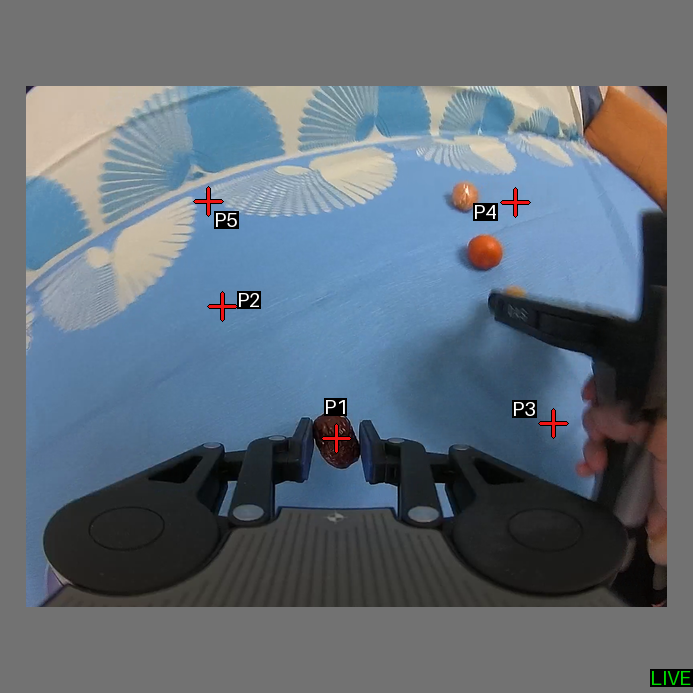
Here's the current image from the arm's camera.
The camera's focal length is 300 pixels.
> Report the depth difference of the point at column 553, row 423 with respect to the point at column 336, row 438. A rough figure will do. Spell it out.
six centimetres
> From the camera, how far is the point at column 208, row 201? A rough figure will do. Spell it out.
thirty-four centimetres
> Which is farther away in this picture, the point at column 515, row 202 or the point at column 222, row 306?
the point at column 515, row 202
